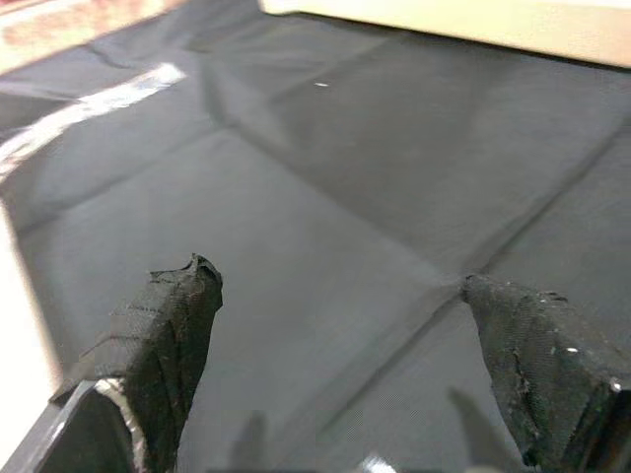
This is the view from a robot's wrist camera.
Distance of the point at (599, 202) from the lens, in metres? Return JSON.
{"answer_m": 0.198}
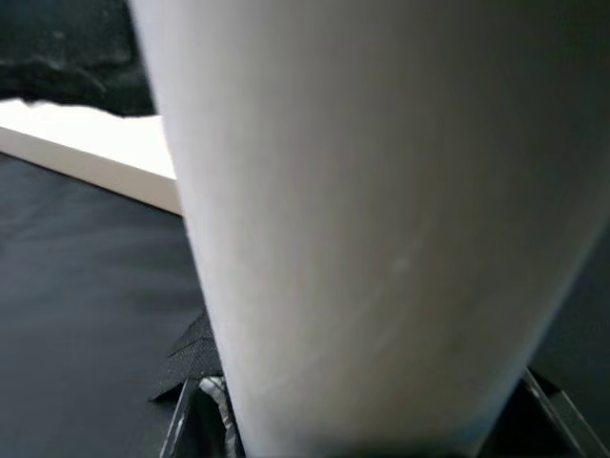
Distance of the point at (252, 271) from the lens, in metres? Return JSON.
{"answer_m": 0.051}
